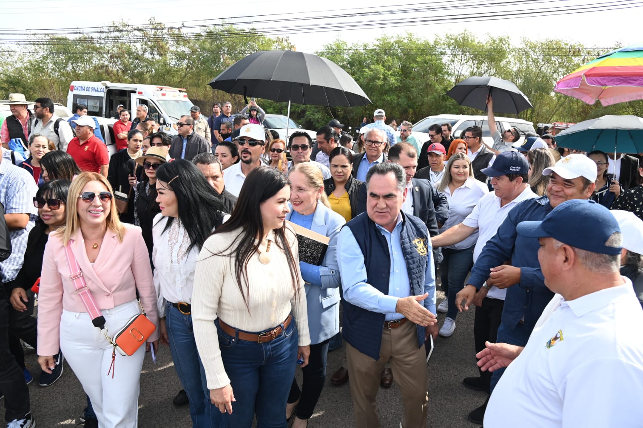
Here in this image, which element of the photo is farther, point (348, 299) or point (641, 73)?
point (641, 73)

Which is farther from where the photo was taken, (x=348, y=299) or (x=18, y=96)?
(x=18, y=96)

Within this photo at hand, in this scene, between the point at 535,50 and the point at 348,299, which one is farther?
the point at 535,50

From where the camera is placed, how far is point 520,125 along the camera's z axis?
16.3 metres

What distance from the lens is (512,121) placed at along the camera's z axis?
1582cm

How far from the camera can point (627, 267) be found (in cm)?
242

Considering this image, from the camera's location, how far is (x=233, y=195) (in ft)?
13.1

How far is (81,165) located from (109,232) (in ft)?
14.4

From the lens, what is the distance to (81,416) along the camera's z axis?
326cm

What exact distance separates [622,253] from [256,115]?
31.7 ft

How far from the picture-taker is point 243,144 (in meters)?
4.87

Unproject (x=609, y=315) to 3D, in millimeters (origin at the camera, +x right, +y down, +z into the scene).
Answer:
(966, 342, 1393)

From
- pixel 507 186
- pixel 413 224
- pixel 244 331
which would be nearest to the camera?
pixel 244 331

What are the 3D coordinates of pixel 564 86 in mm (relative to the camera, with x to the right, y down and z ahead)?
(2328, -1218, 3967)

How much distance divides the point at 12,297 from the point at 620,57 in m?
5.34

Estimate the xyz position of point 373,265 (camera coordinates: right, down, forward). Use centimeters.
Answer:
(32, 32, 259)

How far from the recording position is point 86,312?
8.51 feet

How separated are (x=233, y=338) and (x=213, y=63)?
112 ft

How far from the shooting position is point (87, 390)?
2.66m

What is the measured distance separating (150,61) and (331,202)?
114ft

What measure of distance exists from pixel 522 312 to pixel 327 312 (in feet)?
4.29

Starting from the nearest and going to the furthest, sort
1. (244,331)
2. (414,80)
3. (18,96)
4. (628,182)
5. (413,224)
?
(244,331), (413,224), (628,182), (18,96), (414,80)

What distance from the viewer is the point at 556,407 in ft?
4.82
